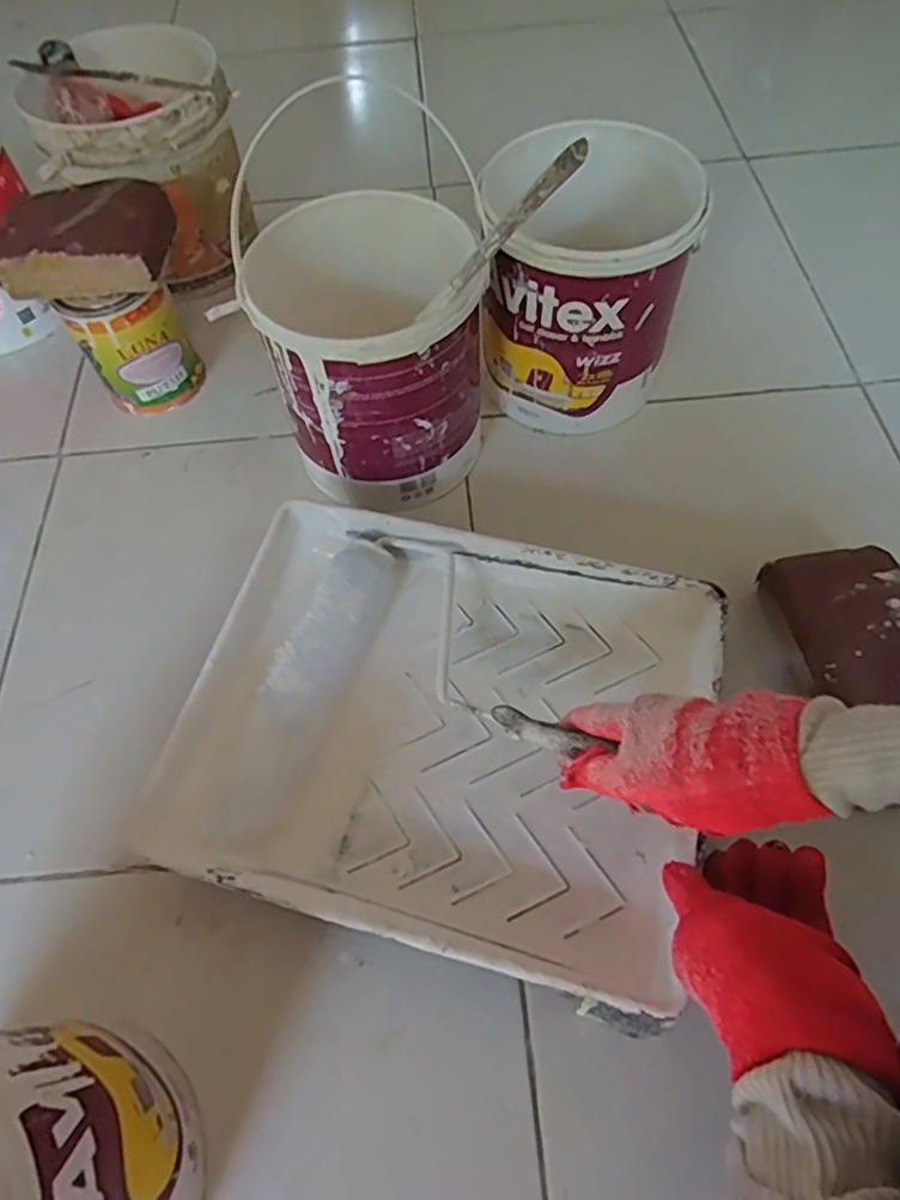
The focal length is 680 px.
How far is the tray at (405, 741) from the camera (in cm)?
47.9
